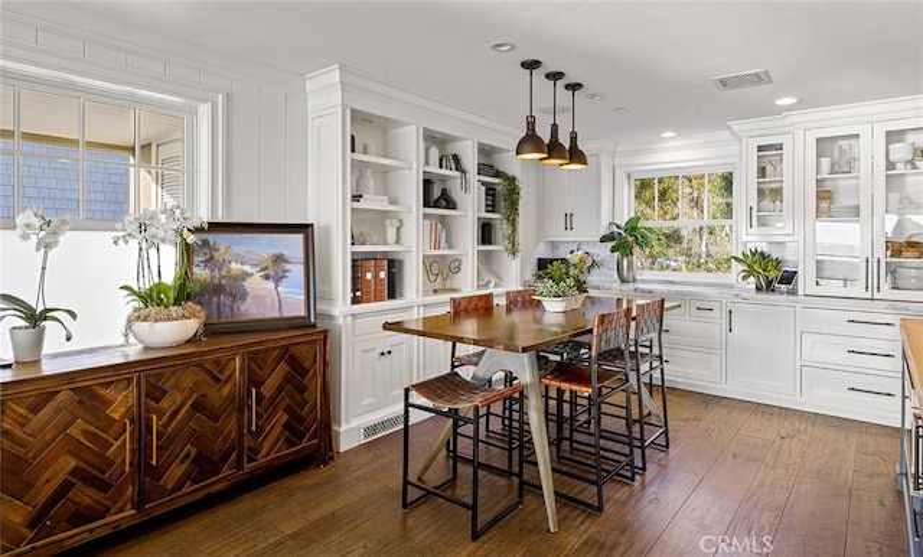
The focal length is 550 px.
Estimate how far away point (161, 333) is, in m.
2.715
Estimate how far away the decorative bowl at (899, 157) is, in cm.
419.5
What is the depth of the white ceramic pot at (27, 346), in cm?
236.9
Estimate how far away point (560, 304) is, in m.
3.494
